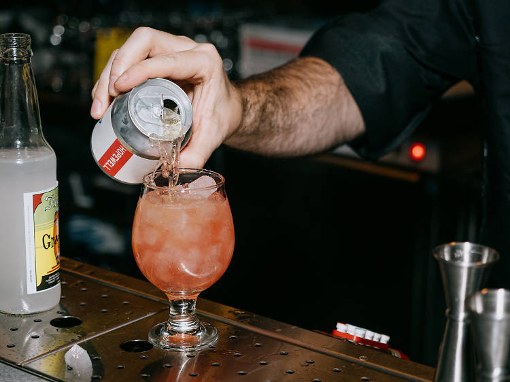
The actual length of the stemmed glass is close to 151 millimeters.
The distance between the camera and the aluminum can comes out to 890 millimeters.
The aluminum can measures 70 millimeters across.
The true width of the stemmed glass is 83 millimeters.
The stemmed glass has a depth from the camera of 888 millimeters.
